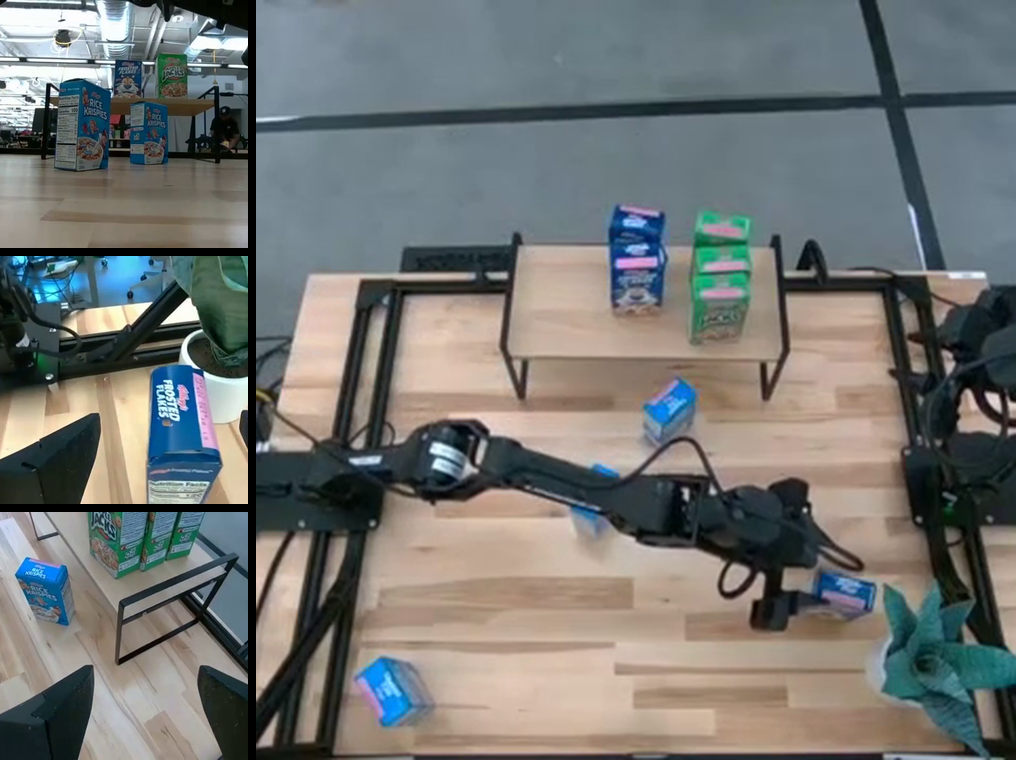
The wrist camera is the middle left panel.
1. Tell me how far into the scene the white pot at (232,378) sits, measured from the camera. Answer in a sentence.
It's about 243 millimetres away.
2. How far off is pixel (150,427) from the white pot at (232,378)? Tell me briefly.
Estimated: 151 millimetres.
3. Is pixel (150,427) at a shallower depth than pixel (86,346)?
Yes.
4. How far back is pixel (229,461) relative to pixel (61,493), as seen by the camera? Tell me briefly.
by 160 millimetres
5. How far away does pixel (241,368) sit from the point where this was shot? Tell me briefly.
250 millimetres, roughly.
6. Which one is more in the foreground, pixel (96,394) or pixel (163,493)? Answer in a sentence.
Pixel (163,493) sits closer.
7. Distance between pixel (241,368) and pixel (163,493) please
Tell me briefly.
Roughly 176 millimetres.
